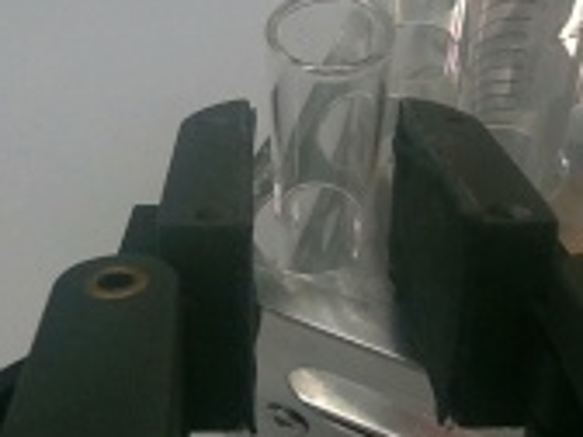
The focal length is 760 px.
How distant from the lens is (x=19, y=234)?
8.44 inches

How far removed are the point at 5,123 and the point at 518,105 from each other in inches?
7.61

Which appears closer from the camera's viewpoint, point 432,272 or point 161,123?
point 432,272

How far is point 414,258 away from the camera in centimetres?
9.0

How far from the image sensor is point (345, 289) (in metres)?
0.100

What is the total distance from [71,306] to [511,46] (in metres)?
0.062

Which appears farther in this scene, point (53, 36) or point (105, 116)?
point (53, 36)

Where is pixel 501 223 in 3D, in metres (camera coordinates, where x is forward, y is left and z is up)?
(0.072, -0.020, 0.000)

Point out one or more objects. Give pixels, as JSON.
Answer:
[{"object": "open glass tube", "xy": [324, 130]}]

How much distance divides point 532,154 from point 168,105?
0.166m

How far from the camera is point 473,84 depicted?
0.093 m

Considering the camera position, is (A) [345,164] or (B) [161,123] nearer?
(A) [345,164]

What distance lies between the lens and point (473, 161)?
0.082m

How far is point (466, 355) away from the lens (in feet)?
0.261

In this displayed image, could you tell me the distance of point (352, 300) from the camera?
0.099 meters

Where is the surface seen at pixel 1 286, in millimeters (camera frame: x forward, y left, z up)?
(204, 79, -18)

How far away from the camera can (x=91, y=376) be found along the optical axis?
60 mm

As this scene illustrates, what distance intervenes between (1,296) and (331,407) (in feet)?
0.374
